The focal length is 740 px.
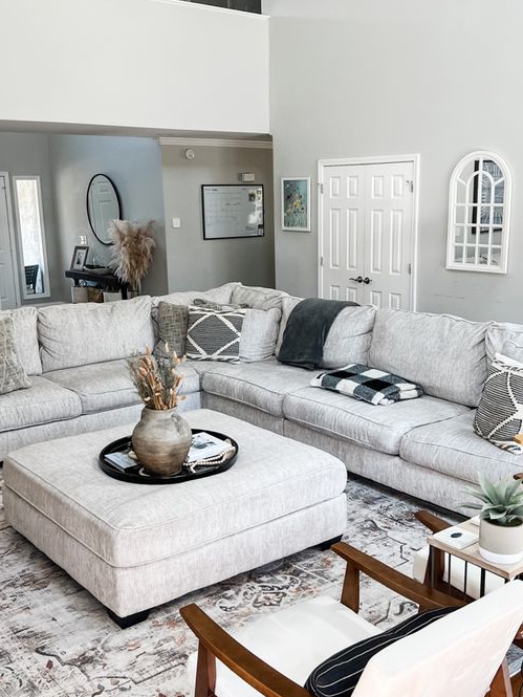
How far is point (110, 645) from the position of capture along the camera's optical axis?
107 inches

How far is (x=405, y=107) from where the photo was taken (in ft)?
20.4

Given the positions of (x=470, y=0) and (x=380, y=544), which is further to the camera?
(x=470, y=0)

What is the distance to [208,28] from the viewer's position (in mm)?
7022

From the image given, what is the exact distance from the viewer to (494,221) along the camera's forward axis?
5.65 meters

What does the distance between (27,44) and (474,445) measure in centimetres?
483

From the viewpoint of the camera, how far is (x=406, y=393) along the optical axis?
4.28m

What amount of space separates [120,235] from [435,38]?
4344 mm

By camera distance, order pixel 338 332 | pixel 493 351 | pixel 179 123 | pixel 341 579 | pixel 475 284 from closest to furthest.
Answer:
1. pixel 341 579
2. pixel 493 351
3. pixel 338 332
4. pixel 475 284
5. pixel 179 123

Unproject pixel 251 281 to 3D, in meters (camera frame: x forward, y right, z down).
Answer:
(9.50, -0.14, -0.86)

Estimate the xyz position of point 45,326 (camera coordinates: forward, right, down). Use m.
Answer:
(5.16, -1.52, -0.15)

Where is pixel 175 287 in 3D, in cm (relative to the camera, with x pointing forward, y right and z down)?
(869, -101, -72)

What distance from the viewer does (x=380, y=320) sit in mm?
4753

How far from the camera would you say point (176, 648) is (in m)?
2.71

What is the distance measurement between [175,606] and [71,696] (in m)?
0.63

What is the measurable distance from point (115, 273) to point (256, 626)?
7.40 meters

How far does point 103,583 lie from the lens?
2808mm

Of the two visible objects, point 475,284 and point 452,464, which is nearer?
point 452,464

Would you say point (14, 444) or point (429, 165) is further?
point (429, 165)

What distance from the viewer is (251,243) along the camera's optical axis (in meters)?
9.42

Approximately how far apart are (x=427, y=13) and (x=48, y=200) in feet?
21.4

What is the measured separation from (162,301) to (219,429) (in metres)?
2.27

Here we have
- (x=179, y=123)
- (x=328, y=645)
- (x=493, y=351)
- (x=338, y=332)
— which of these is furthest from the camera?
(x=179, y=123)
